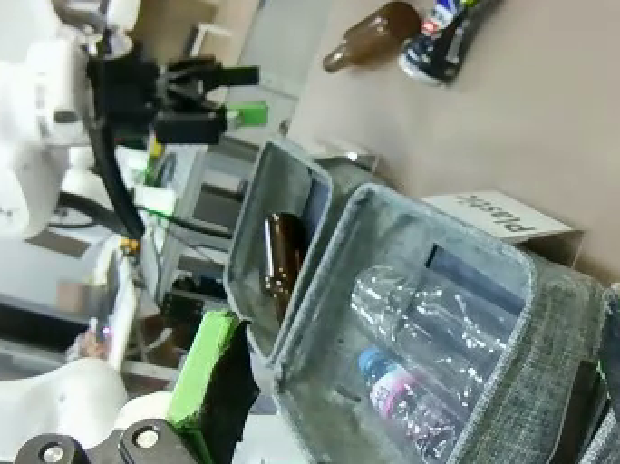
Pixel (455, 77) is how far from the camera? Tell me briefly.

Pixel (455, 77) is at a depth of 643mm.

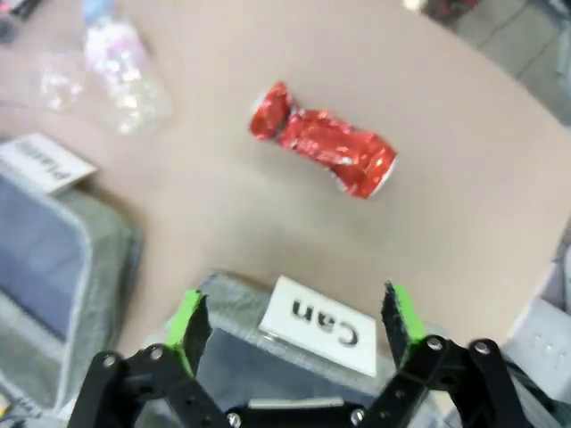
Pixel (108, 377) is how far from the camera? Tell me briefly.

Pixel (108, 377) is at a depth of 81mm.

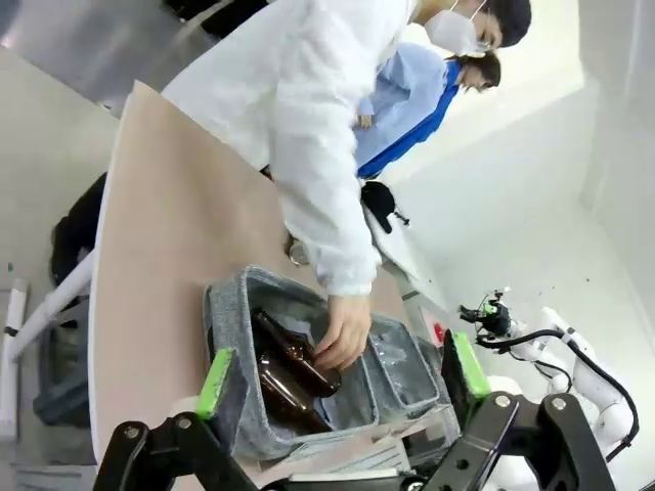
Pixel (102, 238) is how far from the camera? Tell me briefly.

Pixel (102, 238) is at a depth of 356mm.

